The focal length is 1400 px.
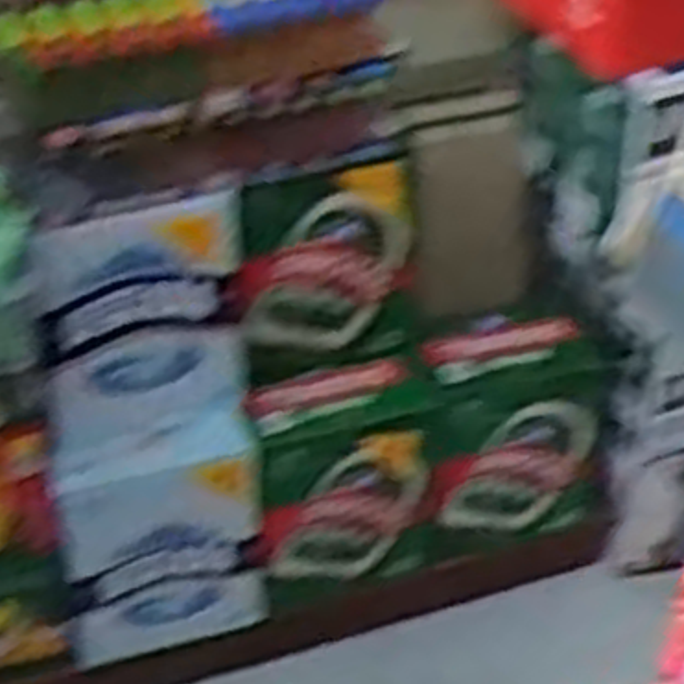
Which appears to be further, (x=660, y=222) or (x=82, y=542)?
(x=82, y=542)

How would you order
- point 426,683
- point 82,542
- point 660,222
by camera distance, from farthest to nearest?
point 426,683, point 82,542, point 660,222

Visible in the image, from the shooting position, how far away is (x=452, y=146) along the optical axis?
1.893 m

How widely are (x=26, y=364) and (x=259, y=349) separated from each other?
0.314 meters

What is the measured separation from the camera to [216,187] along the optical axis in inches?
56.88

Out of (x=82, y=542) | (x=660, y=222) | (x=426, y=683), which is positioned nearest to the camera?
(x=660, y=222)

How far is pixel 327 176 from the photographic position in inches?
59.26

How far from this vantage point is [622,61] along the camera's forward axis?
1.576 meters

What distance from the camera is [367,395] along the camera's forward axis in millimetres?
1590

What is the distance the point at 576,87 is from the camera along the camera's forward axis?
160.8 cm

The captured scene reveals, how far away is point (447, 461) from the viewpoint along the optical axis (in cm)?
167.4

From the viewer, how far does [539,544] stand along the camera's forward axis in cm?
184.9

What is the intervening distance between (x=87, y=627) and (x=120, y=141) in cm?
56.4

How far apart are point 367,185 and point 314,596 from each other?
517 millimetres

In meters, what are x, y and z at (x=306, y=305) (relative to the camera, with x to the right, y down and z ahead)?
(-0.039, -0.041, 1.588)

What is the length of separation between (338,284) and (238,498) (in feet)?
0.876

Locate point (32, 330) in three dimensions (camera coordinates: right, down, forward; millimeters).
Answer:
(-295, -10, 1345)

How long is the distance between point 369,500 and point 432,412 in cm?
13.3

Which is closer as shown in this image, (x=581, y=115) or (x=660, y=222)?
(x=660, y=222)

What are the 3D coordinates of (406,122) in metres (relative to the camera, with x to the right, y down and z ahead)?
(0.074, -0.249, 1.624)

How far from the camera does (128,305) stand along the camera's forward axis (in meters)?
1.450

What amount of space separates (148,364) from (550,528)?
2.064 feet

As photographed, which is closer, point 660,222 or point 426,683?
point 660,222
